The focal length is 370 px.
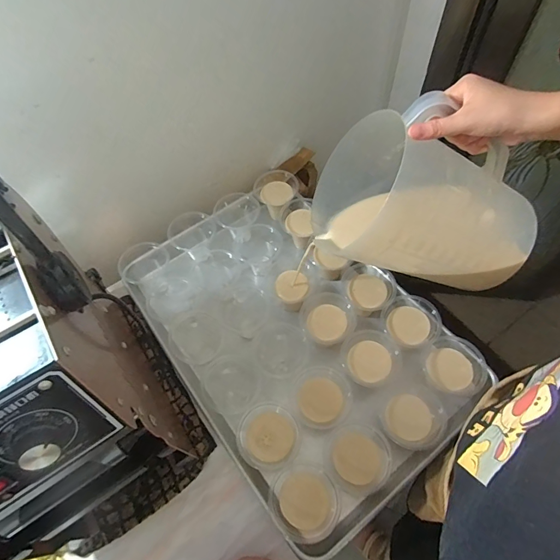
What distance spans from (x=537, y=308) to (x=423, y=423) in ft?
3.93

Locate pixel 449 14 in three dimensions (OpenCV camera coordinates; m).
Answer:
(0.367, -0.575, 0.815)

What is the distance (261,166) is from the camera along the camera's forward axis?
906 millimetres

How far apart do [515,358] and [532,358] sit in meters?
0.06

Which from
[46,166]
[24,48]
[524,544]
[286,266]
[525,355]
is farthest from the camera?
[525,355]

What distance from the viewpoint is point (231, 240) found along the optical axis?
2.679 feet

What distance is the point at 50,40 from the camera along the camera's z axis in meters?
0.53

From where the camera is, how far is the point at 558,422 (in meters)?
0.27

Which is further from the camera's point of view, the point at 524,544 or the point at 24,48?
the point at 24,48

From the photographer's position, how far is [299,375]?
1.921ft

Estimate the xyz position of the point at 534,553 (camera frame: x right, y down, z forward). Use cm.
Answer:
(15.5, 16.6, 22.4)

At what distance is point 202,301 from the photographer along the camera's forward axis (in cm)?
72.0

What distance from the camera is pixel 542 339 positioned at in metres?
1.44

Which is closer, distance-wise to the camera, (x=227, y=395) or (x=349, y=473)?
(x=349, y=473)

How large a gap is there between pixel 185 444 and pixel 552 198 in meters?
1.24

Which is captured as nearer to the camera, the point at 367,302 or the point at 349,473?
the point at 349,473

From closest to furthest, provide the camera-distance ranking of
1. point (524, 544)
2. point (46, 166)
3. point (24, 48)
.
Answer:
point (524, 544) < point (24, 48) < point (46, 166)

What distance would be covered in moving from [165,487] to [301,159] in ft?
2.45

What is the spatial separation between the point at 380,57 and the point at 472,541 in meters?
0.98

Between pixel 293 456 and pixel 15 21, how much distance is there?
2.309 feet

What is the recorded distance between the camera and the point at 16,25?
50.0 centimetres

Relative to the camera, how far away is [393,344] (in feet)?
1.95

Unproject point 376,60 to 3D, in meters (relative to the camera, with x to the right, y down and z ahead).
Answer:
(0.234, -0.535, 0.914)
